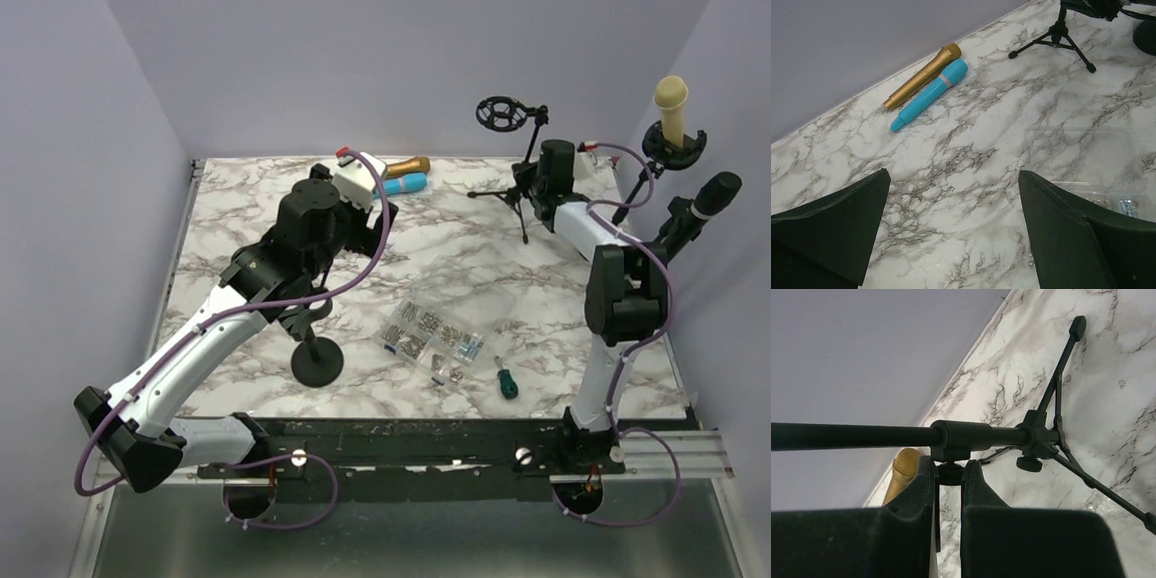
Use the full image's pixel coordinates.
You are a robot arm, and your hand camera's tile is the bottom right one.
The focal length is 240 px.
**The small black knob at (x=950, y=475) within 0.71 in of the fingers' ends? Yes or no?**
No

